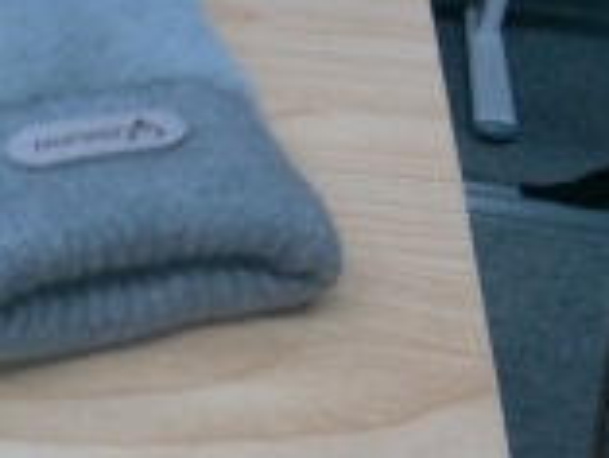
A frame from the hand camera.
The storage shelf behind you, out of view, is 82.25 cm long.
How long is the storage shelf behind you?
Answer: The storage shelf is 82.25 cm long.
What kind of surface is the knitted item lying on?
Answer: It is lying on a light wood-grain tabletop.
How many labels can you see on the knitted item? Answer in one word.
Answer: One
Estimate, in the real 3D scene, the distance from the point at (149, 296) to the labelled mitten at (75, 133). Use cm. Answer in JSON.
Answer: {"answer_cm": 3.8}
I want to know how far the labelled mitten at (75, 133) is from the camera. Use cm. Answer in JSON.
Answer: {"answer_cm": 17.1}
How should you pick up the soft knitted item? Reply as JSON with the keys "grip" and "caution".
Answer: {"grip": "pinch the thick folded cuff gently", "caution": "avoid snagging or stretching the knit"}
